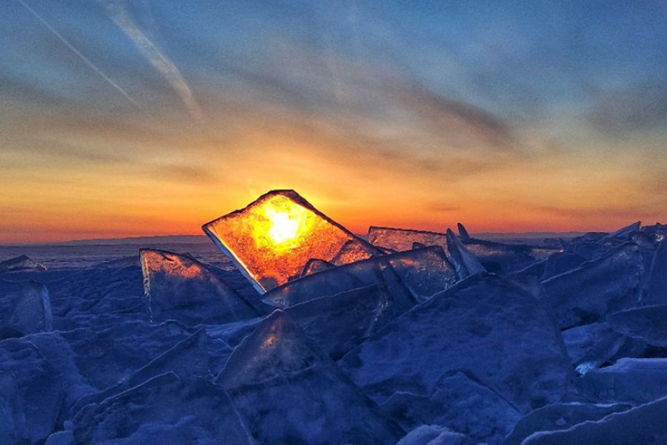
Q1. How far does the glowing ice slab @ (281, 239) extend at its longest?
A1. 81 cm

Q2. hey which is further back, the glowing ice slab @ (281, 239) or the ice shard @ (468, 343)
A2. The glowing ice slab

